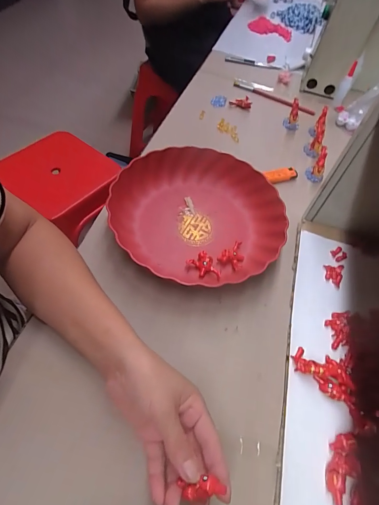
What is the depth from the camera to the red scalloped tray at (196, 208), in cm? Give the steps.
Edges: (107, 217), (288, 217)
Physical size across the view ≈ 26.8 cm
Size in the image = 288 - 107 = 181 px
Focal length ≈ 300 px
Distance = focal length · physical size / size in the image = 300 · 26.8 / 181 = 44.4 cm
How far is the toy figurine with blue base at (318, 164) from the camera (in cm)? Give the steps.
Edges: (322, 145), (316, 183)
Physical size across the view ≈ 6.8 cm
Size in the image = √((322 - 316)² + (183 - 145)²) = 38 px
Distance = focal length · physical size / size in the image = 300 · 6.8 / 38 = 53.7 cm
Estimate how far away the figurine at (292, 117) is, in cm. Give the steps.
Edges: (298, 100), (284, 128)
Physical size across the view ≈ 6.5 cm
Size in the image = √((298 - 284)² + (128 - 100)²) = 31 px
Distance = focal length · physical size / size in the image = 300 · 6.5 / 31 = 62.9 cm
